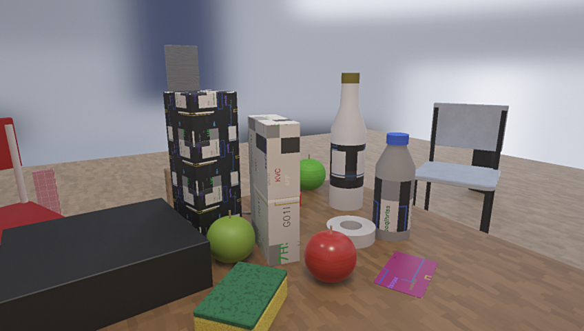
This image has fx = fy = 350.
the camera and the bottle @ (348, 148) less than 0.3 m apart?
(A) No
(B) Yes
A
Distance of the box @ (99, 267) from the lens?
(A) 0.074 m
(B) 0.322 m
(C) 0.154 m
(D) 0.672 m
B
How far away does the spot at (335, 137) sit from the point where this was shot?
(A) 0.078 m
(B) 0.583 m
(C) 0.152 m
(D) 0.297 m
B
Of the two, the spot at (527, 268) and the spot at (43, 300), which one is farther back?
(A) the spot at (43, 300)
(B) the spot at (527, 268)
B
